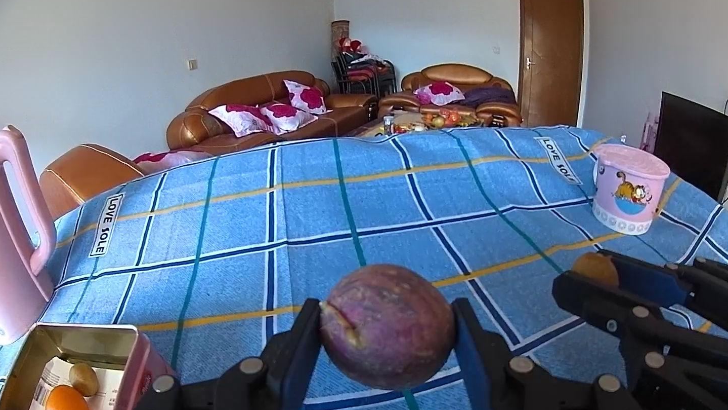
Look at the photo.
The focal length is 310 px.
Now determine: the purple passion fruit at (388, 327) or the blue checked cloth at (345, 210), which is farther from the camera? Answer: the blue checked cloth
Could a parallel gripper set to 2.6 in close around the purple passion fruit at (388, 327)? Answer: Yes
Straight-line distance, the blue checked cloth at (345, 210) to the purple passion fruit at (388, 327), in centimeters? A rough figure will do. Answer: roughly 22 cm
